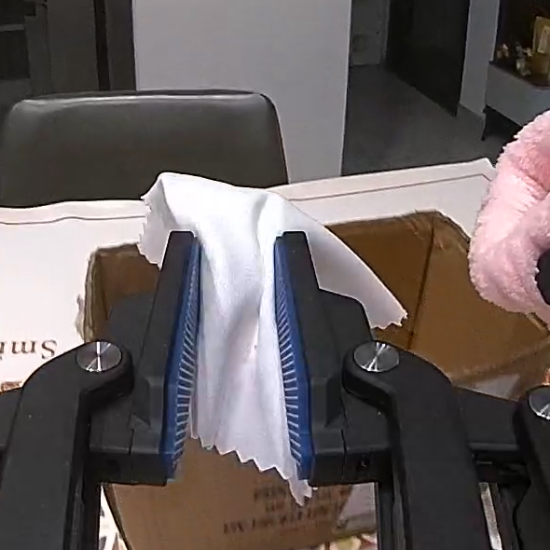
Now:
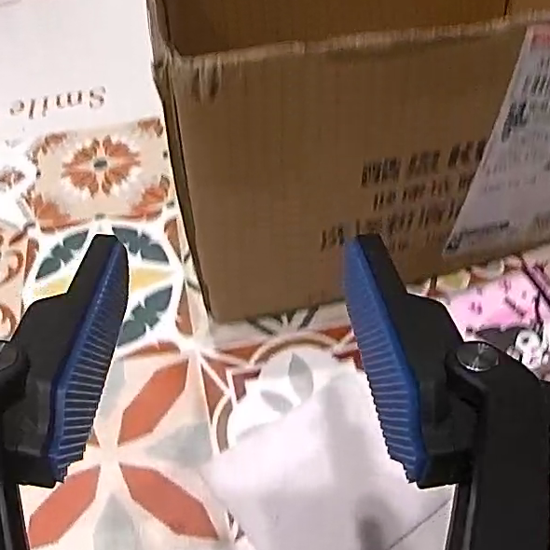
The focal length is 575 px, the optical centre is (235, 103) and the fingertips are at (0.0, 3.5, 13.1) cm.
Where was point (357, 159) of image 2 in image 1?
[251, 488]
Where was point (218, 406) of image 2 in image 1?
out of view
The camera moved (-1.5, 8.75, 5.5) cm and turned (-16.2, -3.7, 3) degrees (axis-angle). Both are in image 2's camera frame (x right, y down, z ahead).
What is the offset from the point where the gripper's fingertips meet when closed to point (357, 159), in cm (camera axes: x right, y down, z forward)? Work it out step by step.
In image 1: (251, 488)
Lens distortion: too large to triangulate
Estimated depth ≈ 20.8 cm
Right of the camera = (x − centre x) × depth ÷ focal length = (357 − 235) × 20.8 ÷ 575 = 4.4 cm
Down from the camera = (y − centre y) × depth ÷ focal length = (159 − 103) × 20.8 ÷ 575 = 2.0 cm
From the fingertips = (right, down, depth) − fingertips = (4.4, 2.0, 20.8) − (0.0, 3.5, 13.1) = (4.4, -1.5, 7.7) cm
Is that point where the fingertips would close? no
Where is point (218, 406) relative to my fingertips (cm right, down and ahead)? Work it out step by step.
In image 1: out of view, so can't triangulate
Estimated depth ≈ 23.0 cm
Right of the camera ≈ -0.7 cm
Down from the camera ≈ 13.5 cm
From the fingertips = (right, down, depth) − fingertips = (-0.7, 13.5, 23.0) − (0.0, 3.5, 13.1) = (-0.7, 10.0, 9.9) cm
Is that point where the fingertips would close? no
